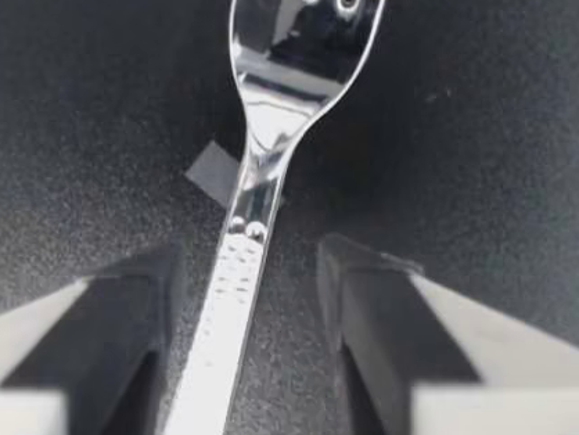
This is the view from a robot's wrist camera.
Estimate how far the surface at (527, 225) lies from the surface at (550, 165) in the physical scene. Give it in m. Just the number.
0.012
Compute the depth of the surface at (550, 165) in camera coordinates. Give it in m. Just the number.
0.171
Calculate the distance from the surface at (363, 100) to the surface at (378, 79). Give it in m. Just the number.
0.005
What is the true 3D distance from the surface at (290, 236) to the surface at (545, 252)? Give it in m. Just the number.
0.050
